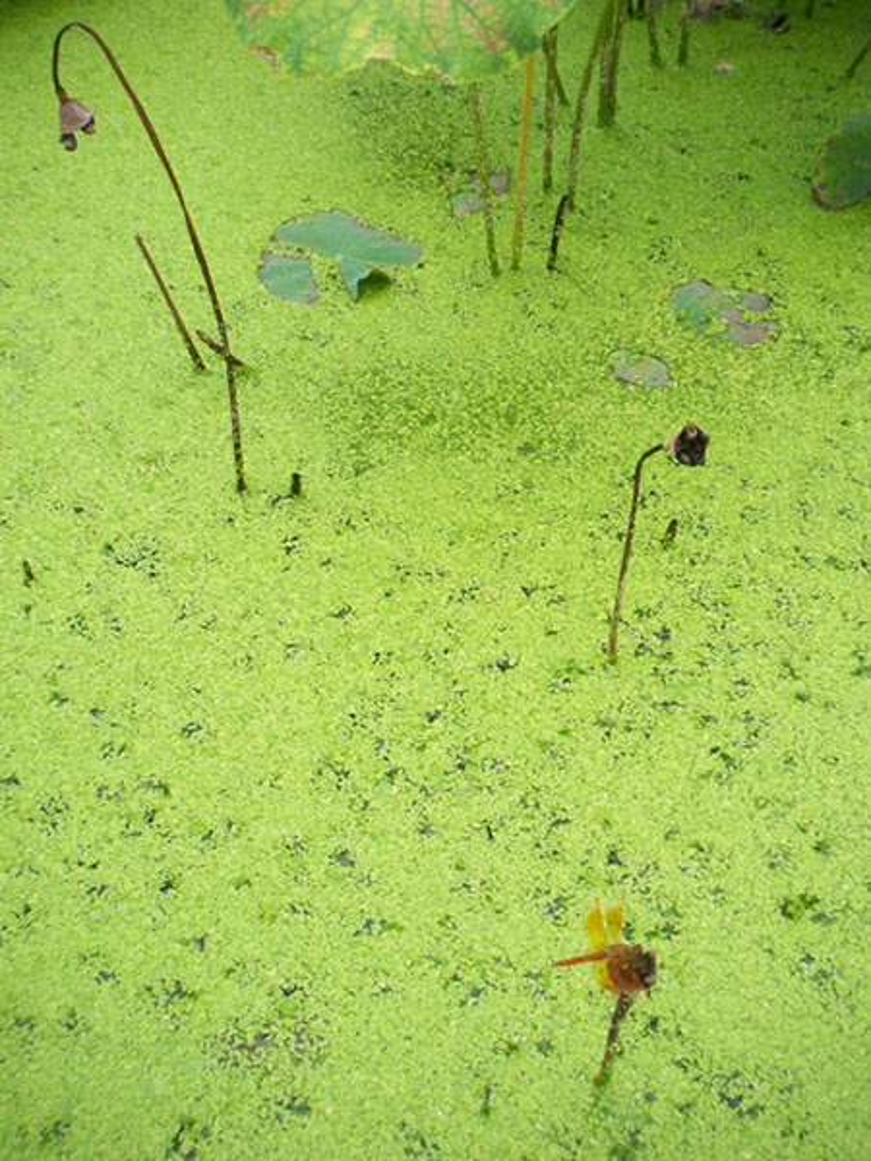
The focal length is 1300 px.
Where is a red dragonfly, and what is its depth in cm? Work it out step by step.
Pixel: (614, 954)
Edge pixels: (589, 914), (645, 993)
Apparent size = √((645 - 589)² + (993 - 914)²) = 97 px
Real size ≈ 5.6 cm
Depth = focal length × real size / apparent size = 1300 × 5.6 / 97 = 75.1 cm
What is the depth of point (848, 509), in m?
1.12
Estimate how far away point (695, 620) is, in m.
1.06
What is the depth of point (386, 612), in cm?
107.4
